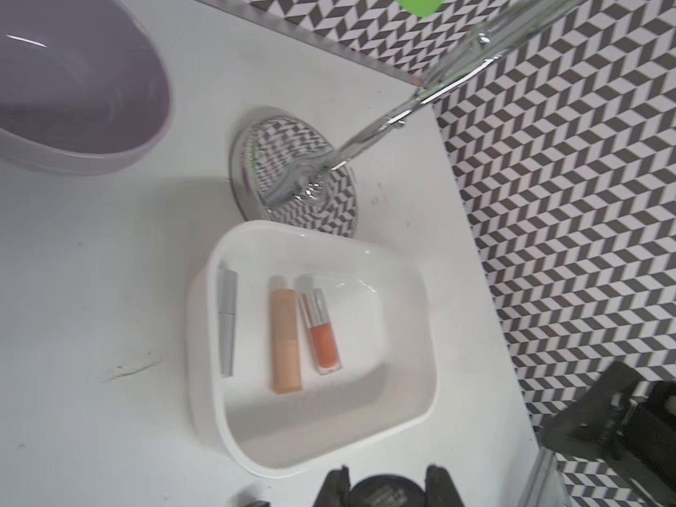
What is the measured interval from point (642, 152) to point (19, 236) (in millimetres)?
778

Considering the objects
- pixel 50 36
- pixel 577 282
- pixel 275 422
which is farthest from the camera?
pixel 577 282

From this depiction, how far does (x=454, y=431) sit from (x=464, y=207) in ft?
1.47

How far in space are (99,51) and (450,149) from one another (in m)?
0.65

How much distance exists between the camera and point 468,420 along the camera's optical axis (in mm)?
521

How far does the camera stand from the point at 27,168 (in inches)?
9.77

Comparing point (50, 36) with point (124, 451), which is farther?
point (50, 36)

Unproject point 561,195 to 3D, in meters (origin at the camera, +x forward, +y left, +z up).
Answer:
(0.646, -0.421, 0.101)

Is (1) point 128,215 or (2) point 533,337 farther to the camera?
(2) point 533,337

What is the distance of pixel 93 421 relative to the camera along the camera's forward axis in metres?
0.23

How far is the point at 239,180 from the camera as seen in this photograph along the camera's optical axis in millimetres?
353

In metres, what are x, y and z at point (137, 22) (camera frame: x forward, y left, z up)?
(0.262, 0.131, 0.143)

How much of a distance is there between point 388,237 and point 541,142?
1.271 feet

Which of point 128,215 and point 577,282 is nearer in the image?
point 128,215

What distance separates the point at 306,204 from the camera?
0.38 m

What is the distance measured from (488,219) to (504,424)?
37.8 cm

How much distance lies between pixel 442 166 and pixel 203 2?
1.478 feet

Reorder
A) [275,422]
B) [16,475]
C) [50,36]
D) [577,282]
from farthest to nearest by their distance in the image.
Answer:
[577,282] > [275,422] > [50,36] > [16,475]

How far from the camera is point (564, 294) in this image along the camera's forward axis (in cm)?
66.4

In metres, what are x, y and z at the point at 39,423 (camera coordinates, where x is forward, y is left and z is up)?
(0.214, 0.167, -0.090)

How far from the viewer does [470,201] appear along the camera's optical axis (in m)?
0.76

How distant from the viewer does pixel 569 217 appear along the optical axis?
2.106 feet

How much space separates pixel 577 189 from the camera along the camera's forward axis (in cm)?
62.8
